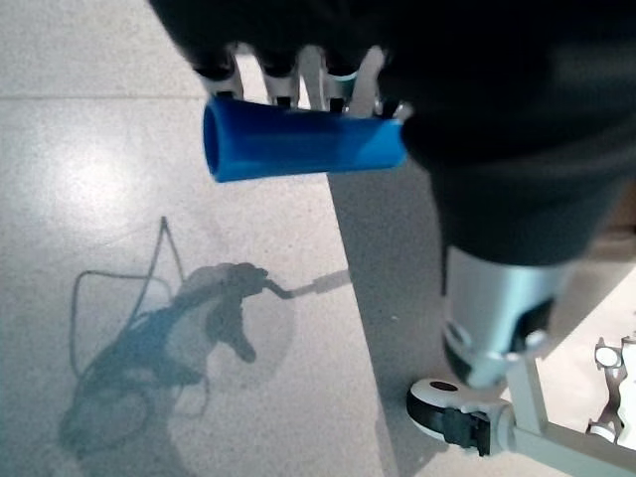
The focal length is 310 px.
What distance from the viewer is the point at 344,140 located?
6.24 inches

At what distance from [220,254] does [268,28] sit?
35.2cm

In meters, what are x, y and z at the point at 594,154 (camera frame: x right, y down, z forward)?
(0.066, -0.025, 0.075)

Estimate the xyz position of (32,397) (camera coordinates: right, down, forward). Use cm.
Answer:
(-27.9, 13.4, 29.6)

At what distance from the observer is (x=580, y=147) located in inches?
2.91

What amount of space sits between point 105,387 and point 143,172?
241 mm

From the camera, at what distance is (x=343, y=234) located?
19.64 inches

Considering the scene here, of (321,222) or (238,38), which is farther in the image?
(321,222)

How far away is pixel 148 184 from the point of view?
0.371m

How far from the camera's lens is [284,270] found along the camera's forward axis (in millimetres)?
441

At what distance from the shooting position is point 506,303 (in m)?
0.127

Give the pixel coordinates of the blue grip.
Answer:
[297,147]

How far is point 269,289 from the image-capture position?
42.6cm

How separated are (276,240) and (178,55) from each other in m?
0.273

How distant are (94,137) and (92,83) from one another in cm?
6.4

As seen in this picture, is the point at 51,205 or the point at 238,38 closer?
the point at 238,38

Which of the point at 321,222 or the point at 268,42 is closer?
the point at 268,42

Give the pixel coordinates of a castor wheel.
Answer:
(447, 412)

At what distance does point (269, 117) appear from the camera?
0.125 m
